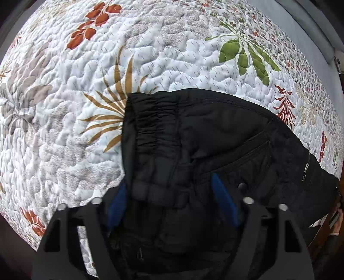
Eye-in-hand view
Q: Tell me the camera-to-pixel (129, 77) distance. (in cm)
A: About 5.8 centimetres.
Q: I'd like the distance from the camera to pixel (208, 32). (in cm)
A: About 6.4 centimetres.
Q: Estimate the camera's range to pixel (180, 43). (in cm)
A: About 6.1 centimetres.
